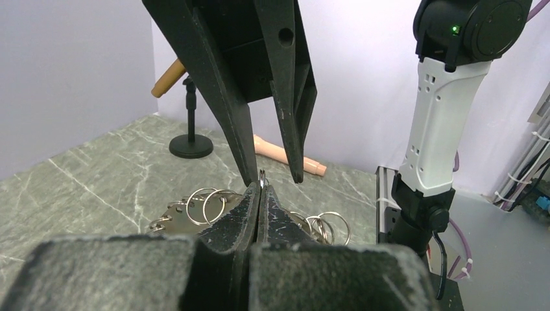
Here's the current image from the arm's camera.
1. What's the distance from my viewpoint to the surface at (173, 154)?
68.9 cm
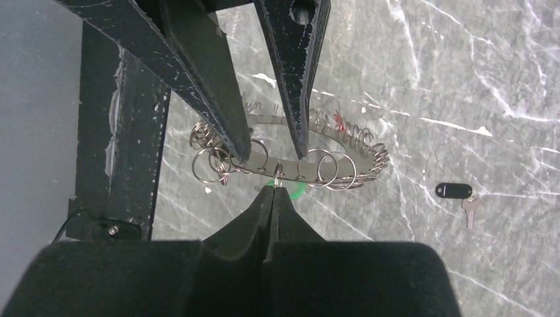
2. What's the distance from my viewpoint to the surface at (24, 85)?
38.4 cm
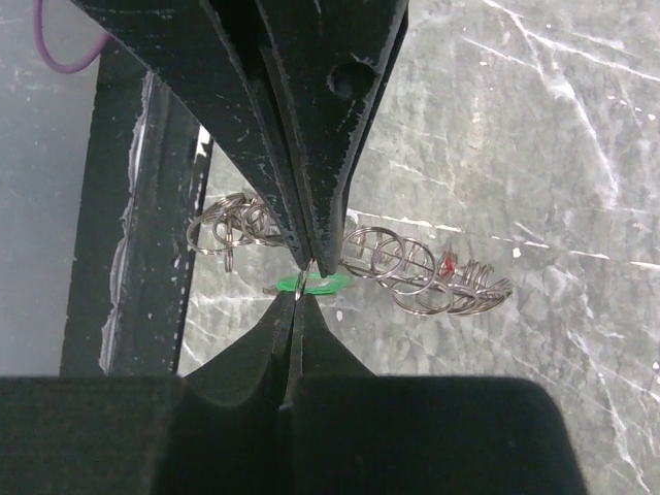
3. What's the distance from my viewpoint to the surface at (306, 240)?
12.6 cm
